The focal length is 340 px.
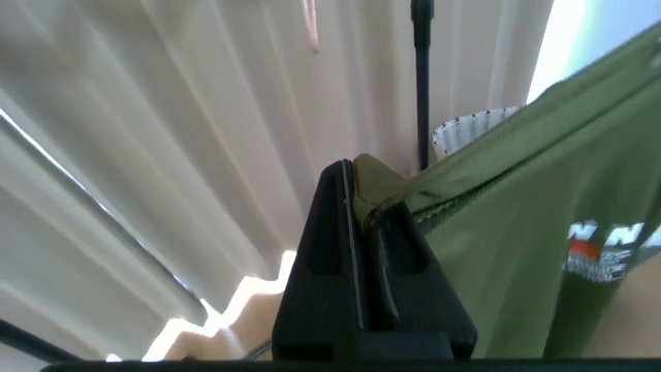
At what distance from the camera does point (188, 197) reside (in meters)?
0.83

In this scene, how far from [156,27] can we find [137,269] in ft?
1.94

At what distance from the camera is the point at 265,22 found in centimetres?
67.8

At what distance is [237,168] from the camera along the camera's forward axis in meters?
0.87

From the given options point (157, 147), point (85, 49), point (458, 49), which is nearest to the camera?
point (85, 49)

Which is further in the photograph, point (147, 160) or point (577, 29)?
point (577, 29)

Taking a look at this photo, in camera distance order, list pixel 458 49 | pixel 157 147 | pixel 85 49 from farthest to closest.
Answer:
pixel 458 49 > pixel 157 147 > pixel 85 49

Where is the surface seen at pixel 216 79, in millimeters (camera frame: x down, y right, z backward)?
(-224, -226, -700)

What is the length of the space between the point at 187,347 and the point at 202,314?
0.10 m

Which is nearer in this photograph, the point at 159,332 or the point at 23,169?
the point at 23,169

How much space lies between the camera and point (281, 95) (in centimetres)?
78.7

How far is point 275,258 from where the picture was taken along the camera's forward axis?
1102 millimetres

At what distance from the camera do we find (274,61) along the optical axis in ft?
2.41

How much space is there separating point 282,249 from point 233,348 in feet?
1.08

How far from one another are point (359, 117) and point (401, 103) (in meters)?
0.14

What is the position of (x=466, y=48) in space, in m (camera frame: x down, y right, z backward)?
(-0.403, 0.413, -0.971)

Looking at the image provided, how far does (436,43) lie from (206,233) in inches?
32.06

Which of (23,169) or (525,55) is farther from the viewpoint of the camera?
(525,55)

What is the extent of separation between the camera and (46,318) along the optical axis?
838mm

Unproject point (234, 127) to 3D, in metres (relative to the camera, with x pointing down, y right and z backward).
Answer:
(-0.137, -0.210, -0.784)

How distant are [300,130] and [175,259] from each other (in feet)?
1.57

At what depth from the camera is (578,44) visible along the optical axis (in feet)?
3.42

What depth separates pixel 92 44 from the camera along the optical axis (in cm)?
56.4
